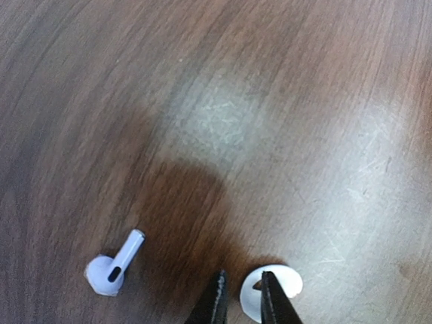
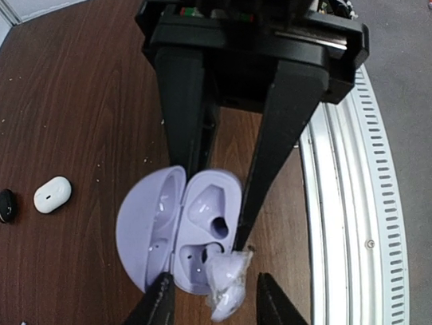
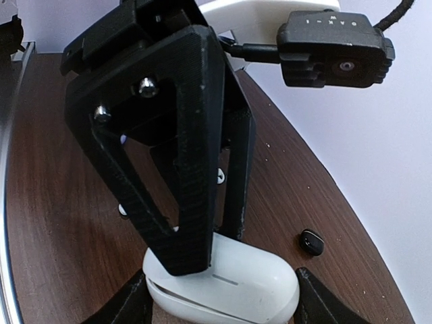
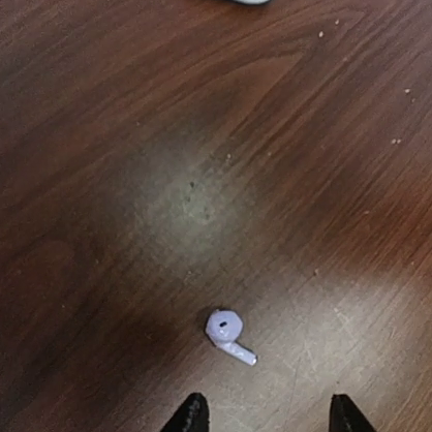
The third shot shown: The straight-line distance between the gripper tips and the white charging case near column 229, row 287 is 0.02m.
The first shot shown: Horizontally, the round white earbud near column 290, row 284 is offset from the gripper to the right.
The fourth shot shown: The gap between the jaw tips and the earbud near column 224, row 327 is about 0.07m.
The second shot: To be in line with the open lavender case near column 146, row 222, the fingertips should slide 0.02m left.
